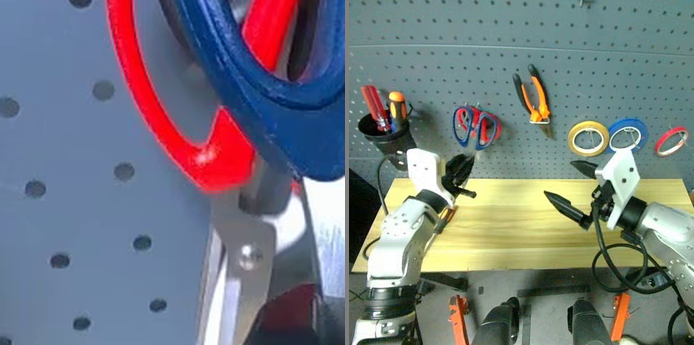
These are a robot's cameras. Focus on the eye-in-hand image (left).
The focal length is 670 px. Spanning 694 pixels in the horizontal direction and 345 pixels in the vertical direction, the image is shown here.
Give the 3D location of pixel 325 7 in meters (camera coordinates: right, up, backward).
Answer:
(0.022, 0.024, -0.098)

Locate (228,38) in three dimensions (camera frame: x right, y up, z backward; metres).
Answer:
(0.007, 0.017, -0.087)

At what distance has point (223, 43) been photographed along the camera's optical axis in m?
0.087

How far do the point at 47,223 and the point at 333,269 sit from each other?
12.0cm

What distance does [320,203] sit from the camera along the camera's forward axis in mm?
92

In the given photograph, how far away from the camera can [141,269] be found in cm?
20.7

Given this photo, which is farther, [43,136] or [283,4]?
[43,136]

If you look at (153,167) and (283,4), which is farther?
(153,167)

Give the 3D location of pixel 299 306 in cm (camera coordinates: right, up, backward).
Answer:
(1.7, -1.8, -8.9)

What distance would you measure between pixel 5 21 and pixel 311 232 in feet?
0.350

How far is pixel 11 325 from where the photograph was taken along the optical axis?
21.2cm

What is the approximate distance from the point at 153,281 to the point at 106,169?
0.132 ft

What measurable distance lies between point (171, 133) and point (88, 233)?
1.84 inches

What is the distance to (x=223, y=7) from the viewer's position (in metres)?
0.087

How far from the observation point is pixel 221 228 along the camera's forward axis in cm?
18.8

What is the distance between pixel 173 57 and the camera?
0.177m

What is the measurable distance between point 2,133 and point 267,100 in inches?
4.33

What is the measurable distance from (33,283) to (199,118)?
7.0 centimetres

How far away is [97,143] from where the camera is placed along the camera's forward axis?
0.188 metres

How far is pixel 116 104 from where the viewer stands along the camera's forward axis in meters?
0.183
